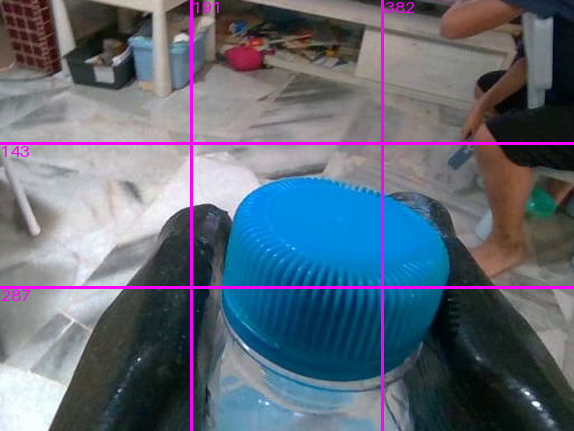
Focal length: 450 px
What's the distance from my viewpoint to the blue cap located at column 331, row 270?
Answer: 5.7 cm
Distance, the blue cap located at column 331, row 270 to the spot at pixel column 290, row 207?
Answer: 1.4 cm
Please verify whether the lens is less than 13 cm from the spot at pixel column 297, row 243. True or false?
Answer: True
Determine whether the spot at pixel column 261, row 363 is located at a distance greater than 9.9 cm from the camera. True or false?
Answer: False
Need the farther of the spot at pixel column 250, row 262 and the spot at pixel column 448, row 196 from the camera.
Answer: The spot at pixel column 448, row 196
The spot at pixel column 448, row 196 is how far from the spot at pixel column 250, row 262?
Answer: 142.2 cm
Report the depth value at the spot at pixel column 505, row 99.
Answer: 125.6 cm
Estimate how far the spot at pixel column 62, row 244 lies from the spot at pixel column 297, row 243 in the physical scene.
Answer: 114.5 cm
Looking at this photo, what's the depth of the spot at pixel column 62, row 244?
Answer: 106.8 cm
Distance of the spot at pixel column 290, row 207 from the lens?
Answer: 6.7 cm
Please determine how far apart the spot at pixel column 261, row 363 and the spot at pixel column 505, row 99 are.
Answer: 137.0 cm
